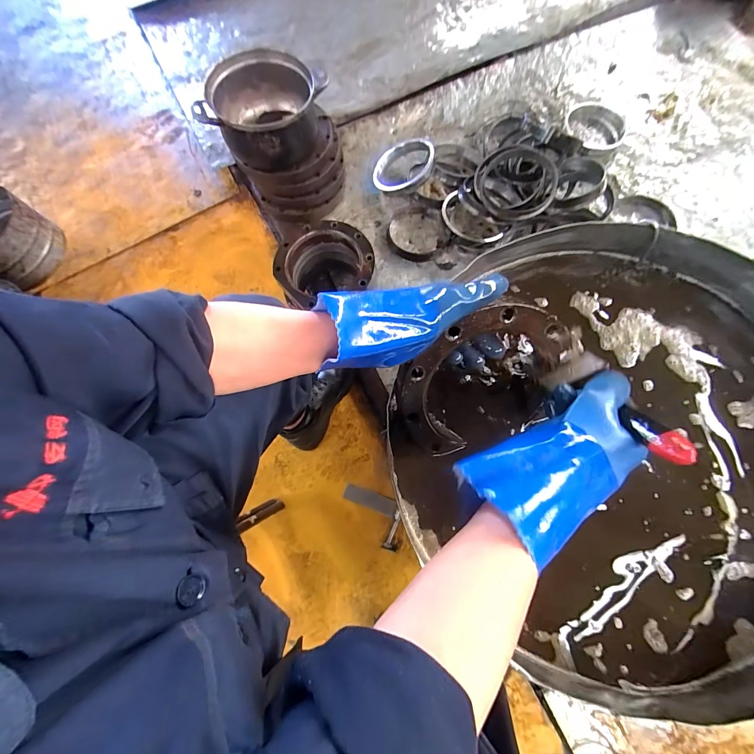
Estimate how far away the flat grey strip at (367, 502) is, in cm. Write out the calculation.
Opposite edges: (344, 489), (397, 510)
Real size ≈ 12.9 cm
Size in pixels = √((397 - 344)² + (510 - 489)²) = 57 px
Focal length ≈ 350 px
Distance = focal length × real size / size in pixels = 350 × 12.9 / 57 = 79.2 cm
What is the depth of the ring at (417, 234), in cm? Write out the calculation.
Opposite edges: (385, 236), (449, 236)
Real size ≈ 17.4 cm
Size in pixels = 449 - 385 = 64 px
Distance = focal length × real size / size in pixels = 350 × 17.4 / 64 = 95.2 cm
